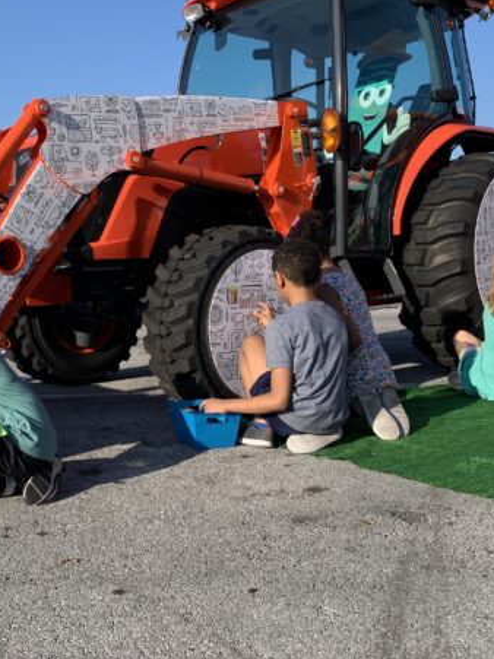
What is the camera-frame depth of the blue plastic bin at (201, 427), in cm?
430.1
